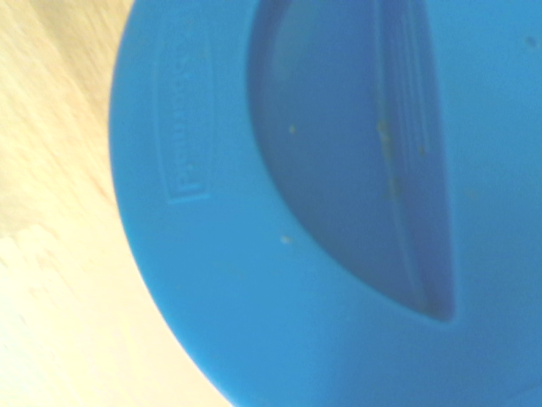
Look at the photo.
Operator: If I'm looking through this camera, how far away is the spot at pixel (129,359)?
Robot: 397 mm
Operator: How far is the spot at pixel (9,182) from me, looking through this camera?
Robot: 302 mm
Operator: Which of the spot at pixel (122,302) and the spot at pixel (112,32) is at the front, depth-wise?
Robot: The spot at pixel (112,32)
